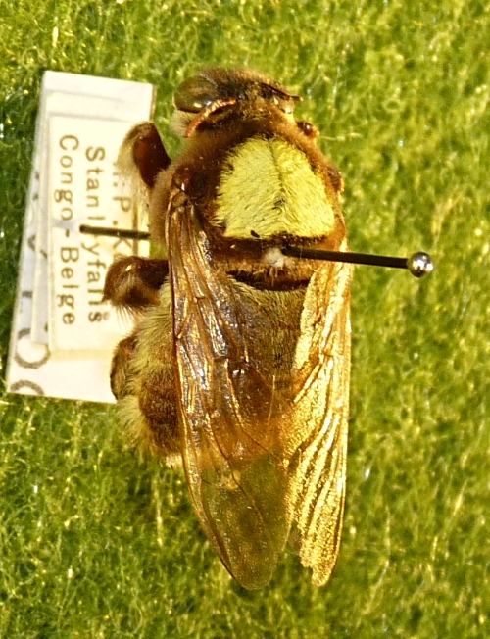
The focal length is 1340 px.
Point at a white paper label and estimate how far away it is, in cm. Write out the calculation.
Position in the image: (60, 239)
Edges: (54, 395), (92, 77)
Size in pixels = sqrt((92 - 54)^2 + (395 - 77)^2) = 320 px
Actual size ≈ 1.7 cm
Depth = focal length * actual size / size in pixels = 1340 * 1.7 / 320 = 7.1 cm
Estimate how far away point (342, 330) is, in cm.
6.6
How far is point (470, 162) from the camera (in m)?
0.079
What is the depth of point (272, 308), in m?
0.061
